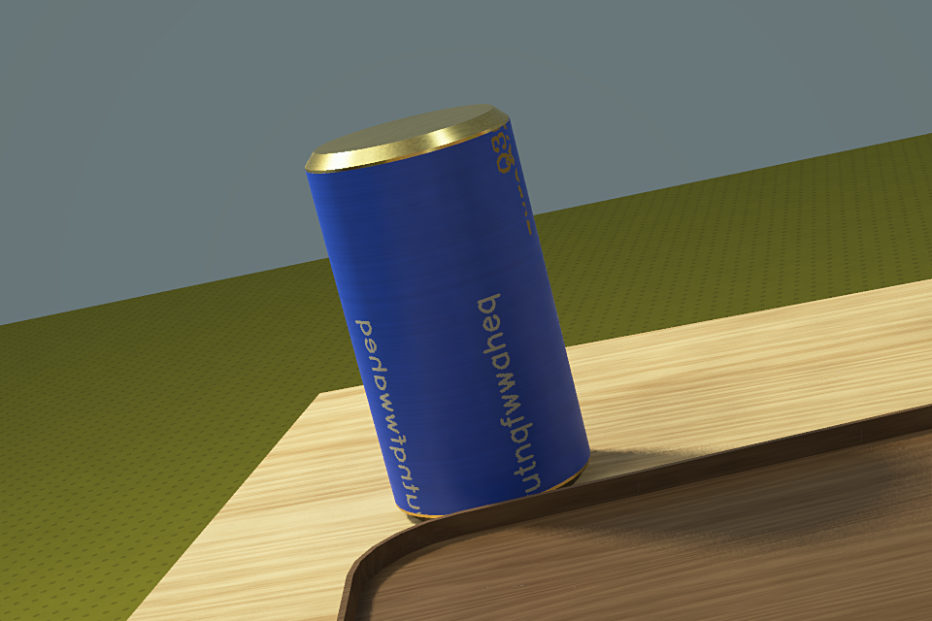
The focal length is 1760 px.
### So how far away from us is the can seen at (449, 310) in this picture?
Around 0.531 m.

### Which has the lower depth value, point (475, 170) or point (34, 538)?
Point (475, 170).

### Would point (167, 554) be more than 1.4 m from the camera in this shot? Yes or no?
Yes.

### What is the true 3D distance from the can seen at (449, 310) to point (475, 170)?
Around 0.043 m.

### From the camera, how far is point (585, 442)?
Around 0.568 m.

### So how far away from us is point (701, 447) in this picture?
Around 0.567 m.

